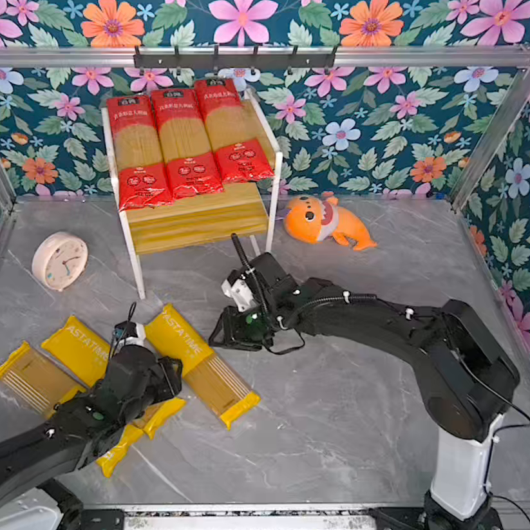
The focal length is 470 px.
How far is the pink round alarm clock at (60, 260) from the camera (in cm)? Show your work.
Edges: (44, 285), (76, 234)
True size ~ 12.7 cm
Size in pixels = sqrt((76 - 44)**2 + (285 - 234)**2) = 60 px
Distance = focal length * true size / size in pixels = 470 * 12.7 / 60 = 99.5 cm
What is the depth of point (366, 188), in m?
1.25
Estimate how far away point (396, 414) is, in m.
0.88
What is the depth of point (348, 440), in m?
0.85
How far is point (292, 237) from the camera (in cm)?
110.9
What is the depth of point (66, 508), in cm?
64.5
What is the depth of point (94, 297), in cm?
105.1
